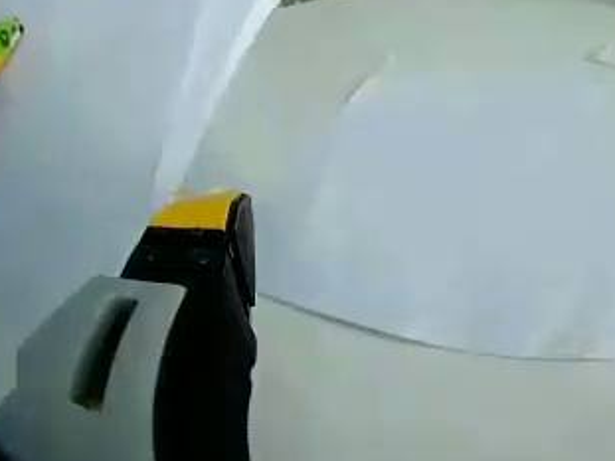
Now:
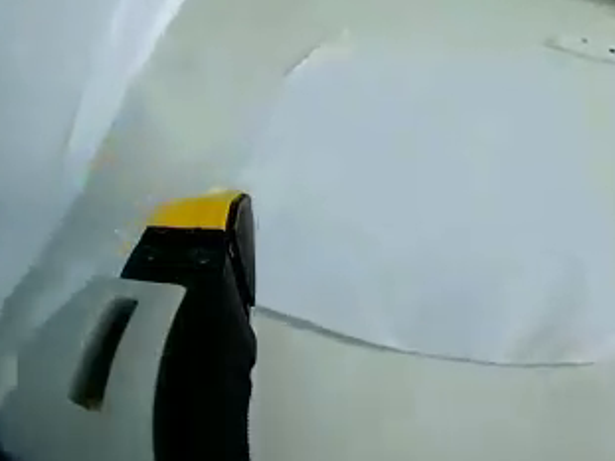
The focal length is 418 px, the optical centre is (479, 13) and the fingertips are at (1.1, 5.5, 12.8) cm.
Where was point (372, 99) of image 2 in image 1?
[421, 125]
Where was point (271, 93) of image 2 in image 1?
[330, 124]
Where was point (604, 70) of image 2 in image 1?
out of view
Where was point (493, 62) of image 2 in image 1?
[534, 80]
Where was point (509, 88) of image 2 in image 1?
[548, 106]
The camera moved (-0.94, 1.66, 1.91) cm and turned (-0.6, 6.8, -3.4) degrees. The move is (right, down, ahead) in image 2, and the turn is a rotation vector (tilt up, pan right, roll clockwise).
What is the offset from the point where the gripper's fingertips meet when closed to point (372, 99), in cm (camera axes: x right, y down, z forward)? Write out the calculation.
In image 1: (421, 125)
Lens distortion: small
Corrected for the turn = (421, 125) rotated by (0.6, -6.8, 3.4) degrees = (363, 118)
Shift in y = 118 - 99 = 19 px
Pixels from centre = 118 - 13 = 105 px
Depth = (focal length · move down - pixels from centre · move ahead) / shift = (418 · 1.66 - 105 · 1.91) / 19 = (693.88 - 200.55) / 19 = 493.33 / 19 = 26.0 cm
Right of the camera ≈ -6.9 cm
Down from the camera ≈ 5.6 cm
Offset = (right, down, depth) - fingertips = (-6.9, 5.6, 26.0) - (1.1, 5.5, 12.8) = (-8.0, 0.1, 13.2) cm
Would the fingertips close on that exact spot? no
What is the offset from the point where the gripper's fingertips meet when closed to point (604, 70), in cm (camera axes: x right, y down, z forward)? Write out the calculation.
In image 1: out of view, so can't triangulate
Estimated depth ≈ 36.3 cm
Right of the camera ≈ 11.2 cm
Down from the camera ≈ 5.1 cm
Offset = (right, down, depth) - fingertips = (11.2, 5.1, 36.3) - (1.1, 5.5, 12.8) = (10.1, -0.4, 23.5) cm
Would the fingertips close on that exact spot? no
